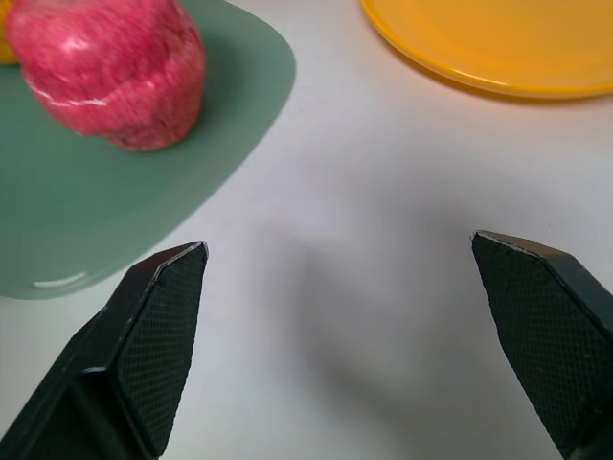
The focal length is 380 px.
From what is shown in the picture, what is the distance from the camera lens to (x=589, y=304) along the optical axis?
0.062 meters

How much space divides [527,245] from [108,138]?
0.161m

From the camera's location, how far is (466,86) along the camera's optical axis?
7.71 inches

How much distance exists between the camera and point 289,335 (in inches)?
5.56

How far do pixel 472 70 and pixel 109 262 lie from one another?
0.197m

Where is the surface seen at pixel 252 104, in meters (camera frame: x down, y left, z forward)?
(-0.066, 0.026, 0.199)

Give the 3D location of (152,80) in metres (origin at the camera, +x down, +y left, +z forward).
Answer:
(-0.057, 0.057, 0.143)

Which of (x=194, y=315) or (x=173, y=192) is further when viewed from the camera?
(x=173, y=192)

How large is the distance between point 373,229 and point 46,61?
13.8 centimetres

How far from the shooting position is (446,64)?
190 millimetres

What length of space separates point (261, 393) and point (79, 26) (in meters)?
0.143

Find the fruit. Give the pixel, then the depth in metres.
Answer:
(110, 70), 0.135 metres

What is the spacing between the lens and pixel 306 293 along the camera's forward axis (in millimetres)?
148

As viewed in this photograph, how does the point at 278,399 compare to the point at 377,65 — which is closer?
the point at 278,399

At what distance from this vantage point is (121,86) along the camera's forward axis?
13.9 cm

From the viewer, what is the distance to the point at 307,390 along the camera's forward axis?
0.132m

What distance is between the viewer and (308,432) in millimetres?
126

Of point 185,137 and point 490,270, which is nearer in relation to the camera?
point 490,270
